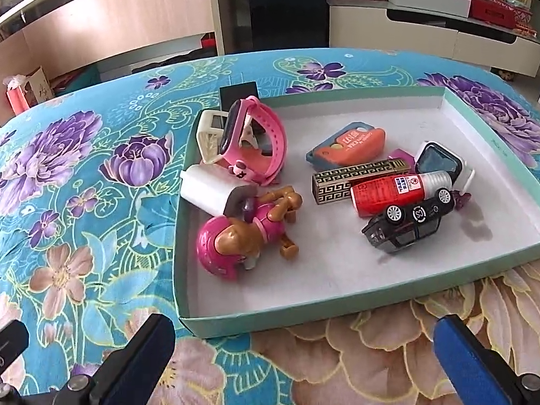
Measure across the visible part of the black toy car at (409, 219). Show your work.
Real size ≈ 2.5 cm
Endpoints: (403, 205), (419, 239)
Size in the image = √((419 − 403)² + (239 − 205)²) = 38 px
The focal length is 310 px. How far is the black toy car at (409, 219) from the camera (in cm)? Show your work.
Depth = focal length × real size ÷ size in the image = 310 × 2.5 ÷ 38 = 20.4 cm
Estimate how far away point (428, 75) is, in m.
0.39
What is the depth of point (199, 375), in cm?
16.1
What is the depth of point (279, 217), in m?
0.20
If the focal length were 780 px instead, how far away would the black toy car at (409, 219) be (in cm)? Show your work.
Depth = focal length × real size ÷ size in the image = 780 × 2.5 ÷ 38 = 51.3 cm
